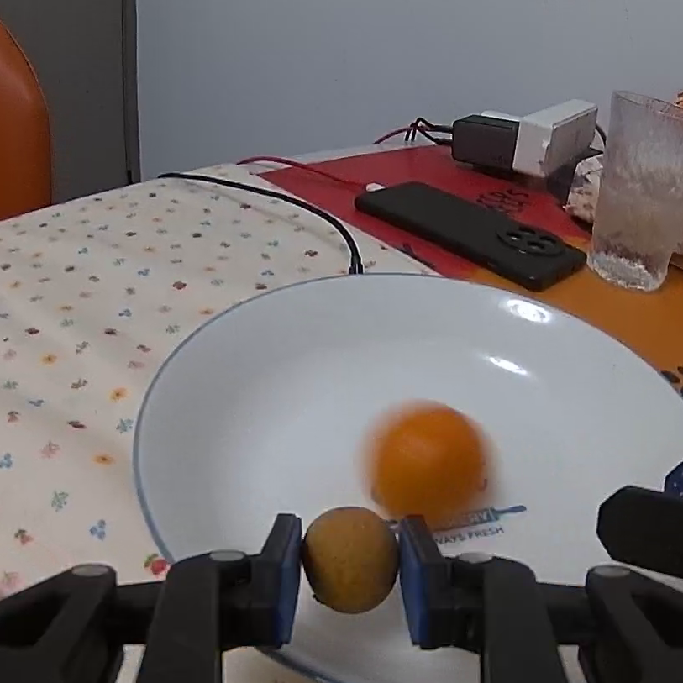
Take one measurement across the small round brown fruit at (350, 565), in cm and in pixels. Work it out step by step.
Actual size ≈ 2.6 cm
Edge pixels: (350, 506), (350, 614)
Size in the image = 614 - 506 = 108 px
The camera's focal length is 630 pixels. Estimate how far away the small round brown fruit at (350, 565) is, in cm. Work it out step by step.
Distance from the camera = focal length · actual size / size in the image = 630 · 2.6 / 108 = 15.2 cm
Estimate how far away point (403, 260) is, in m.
0.371
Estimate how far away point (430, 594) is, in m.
0.107
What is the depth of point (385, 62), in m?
0.945
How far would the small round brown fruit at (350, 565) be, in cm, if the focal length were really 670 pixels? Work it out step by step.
Distance from the camera = focal length · actual size / size in the image = 670 · 2.6 / 108 = 16.1 cm
